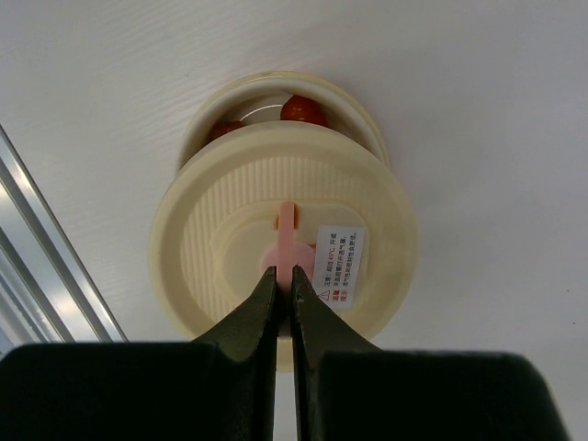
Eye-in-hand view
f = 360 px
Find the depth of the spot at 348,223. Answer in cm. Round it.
About 15 centimetres
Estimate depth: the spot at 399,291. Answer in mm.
About 158 millimetres
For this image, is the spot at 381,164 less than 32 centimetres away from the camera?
Yes
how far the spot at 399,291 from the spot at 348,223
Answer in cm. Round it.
About 4 centimetres
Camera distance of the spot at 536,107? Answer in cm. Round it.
About 21 centimetres
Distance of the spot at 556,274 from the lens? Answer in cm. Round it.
About 25 centimetres
